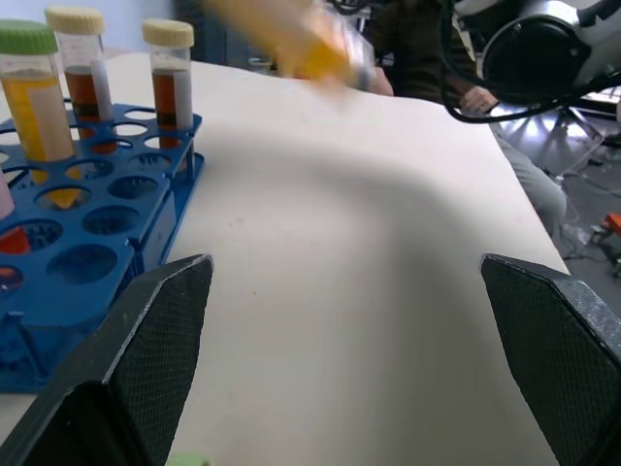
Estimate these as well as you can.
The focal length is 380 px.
### From where this photo was taken, how far away is pixel x=212, y=187? Answer in a sentence.
It's roughly 337 millimeters from the lens.

### In terms of distance from the camera, by what margin does the green cap at x=27, y=38 exceed pixel x=541, y=385? Tell me briefly.
113 millimeters more distance.

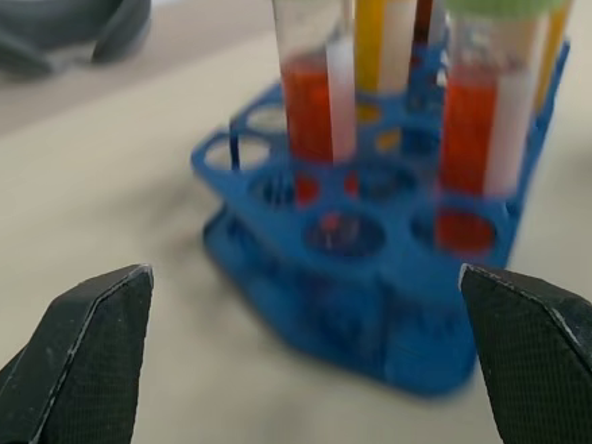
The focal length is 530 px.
### From where this photo was taken, how far away is the rack at x=394, y=343? Answer in a sentence.
It's roughly 185 millimeters from the lens.

